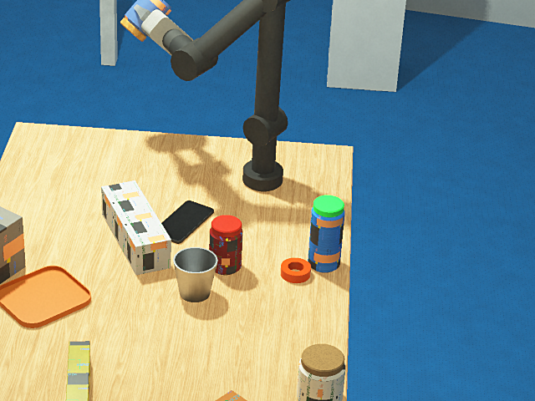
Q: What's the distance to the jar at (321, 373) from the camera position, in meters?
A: 2.41
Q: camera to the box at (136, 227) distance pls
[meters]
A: 2.78
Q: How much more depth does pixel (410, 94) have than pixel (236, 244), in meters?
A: 2.47
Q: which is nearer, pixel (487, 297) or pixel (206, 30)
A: pixel (487, 297)
